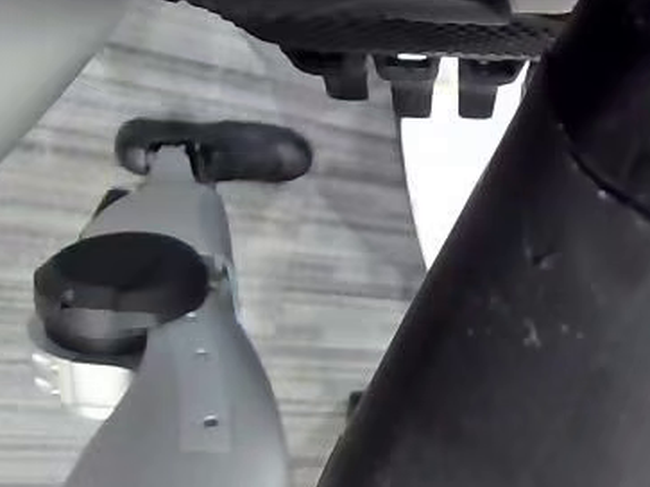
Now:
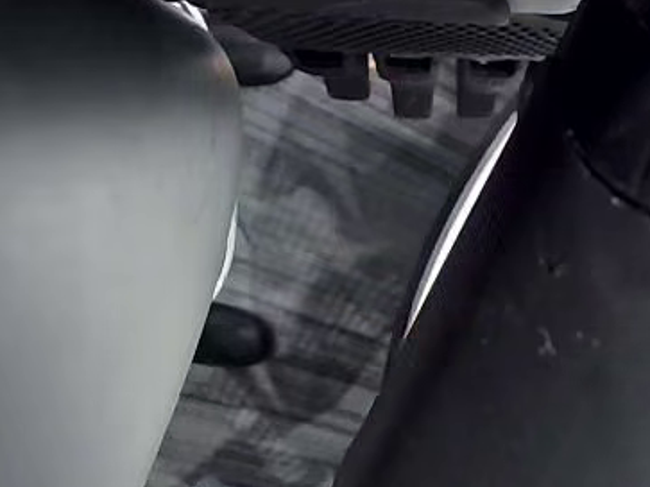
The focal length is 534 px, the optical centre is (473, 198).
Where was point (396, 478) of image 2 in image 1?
on the gripper
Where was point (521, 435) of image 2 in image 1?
moved
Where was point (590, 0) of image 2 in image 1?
on the gripper
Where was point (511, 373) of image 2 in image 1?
moved
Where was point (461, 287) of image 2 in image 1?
on the gripper
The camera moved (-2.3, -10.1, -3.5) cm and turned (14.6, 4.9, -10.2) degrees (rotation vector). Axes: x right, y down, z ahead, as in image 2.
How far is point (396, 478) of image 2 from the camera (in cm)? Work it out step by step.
Same point in image 1: it moves with the camera, so can't triangulate
Depth by eye: about 6.2 cm
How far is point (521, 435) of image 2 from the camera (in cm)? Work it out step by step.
Same point in image 1: it moved, so can't triangulate
Depth by eye: about 5.7 cm
